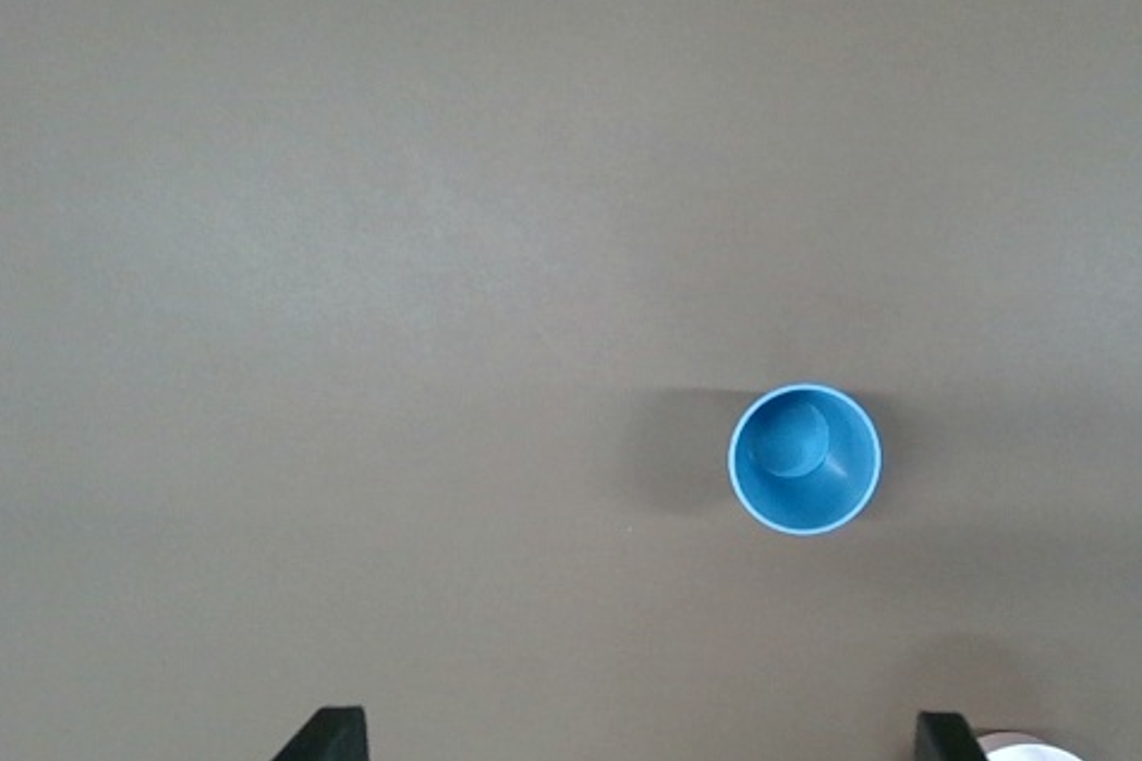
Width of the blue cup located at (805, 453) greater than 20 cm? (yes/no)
No.

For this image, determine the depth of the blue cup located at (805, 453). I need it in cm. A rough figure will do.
Approximately 61 cm.

